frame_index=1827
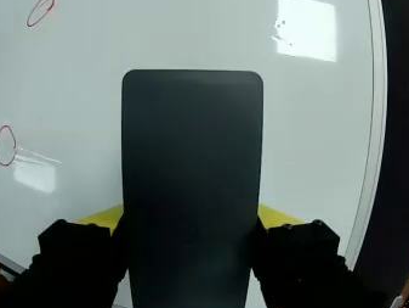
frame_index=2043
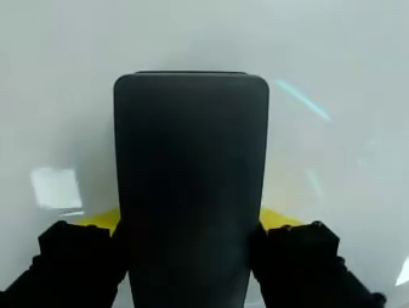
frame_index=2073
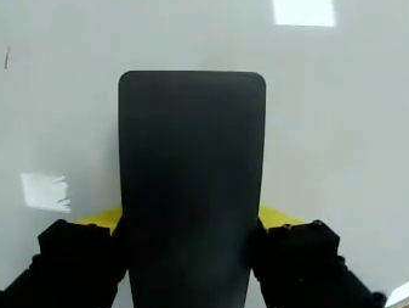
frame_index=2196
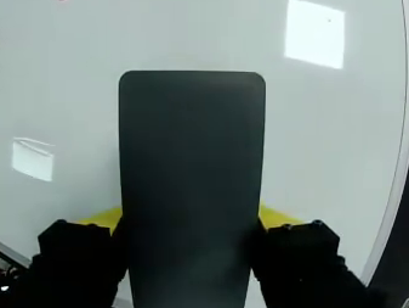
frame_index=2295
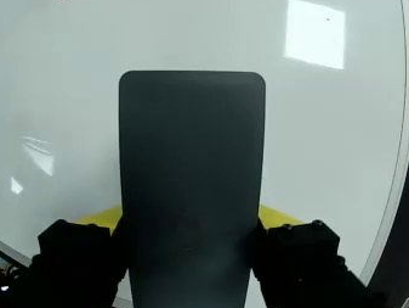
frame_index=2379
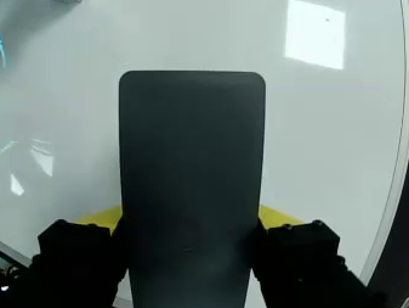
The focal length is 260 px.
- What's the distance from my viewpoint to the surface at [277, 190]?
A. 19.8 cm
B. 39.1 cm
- A.
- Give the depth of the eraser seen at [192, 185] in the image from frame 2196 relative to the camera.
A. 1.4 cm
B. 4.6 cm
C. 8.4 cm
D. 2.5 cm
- C.
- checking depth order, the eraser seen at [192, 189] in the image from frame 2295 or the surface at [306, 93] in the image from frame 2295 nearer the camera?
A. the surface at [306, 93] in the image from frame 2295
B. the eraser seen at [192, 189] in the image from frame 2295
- B.
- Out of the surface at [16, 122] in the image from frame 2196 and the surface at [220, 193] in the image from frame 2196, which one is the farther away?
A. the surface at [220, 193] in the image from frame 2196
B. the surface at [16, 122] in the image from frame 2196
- B.
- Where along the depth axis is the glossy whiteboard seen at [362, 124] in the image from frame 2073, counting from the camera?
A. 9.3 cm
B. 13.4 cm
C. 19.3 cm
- B.
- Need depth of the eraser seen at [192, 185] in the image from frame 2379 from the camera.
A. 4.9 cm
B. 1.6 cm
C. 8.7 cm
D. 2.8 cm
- C.
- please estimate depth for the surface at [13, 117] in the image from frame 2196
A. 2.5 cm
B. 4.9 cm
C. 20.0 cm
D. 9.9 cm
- C.
